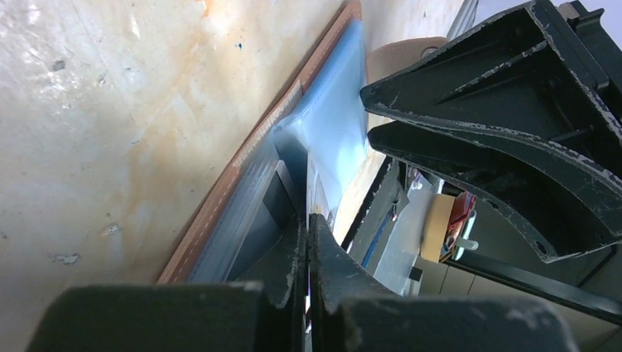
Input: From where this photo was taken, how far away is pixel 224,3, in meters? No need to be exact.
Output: ~0.10 m.
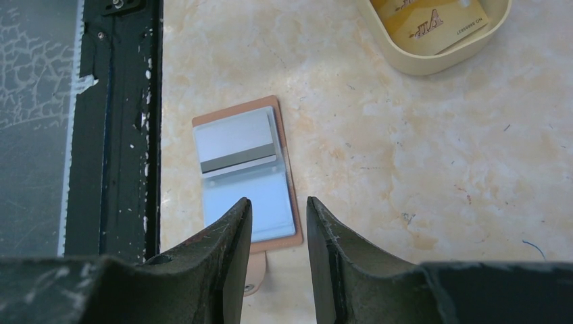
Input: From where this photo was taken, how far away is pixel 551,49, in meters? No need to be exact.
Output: ~0.26 m.
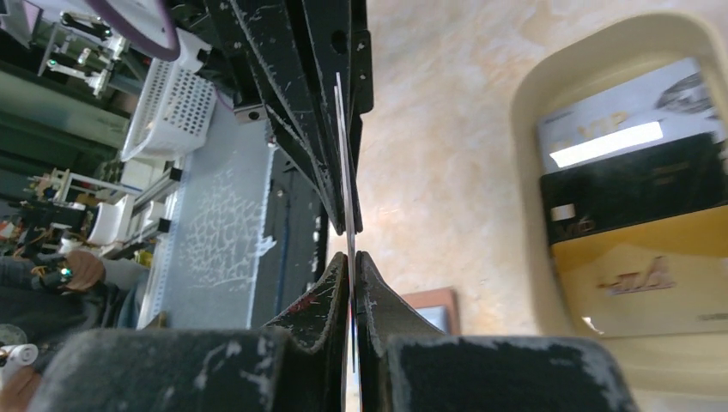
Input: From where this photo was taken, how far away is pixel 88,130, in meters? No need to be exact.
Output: ~5.51 m.
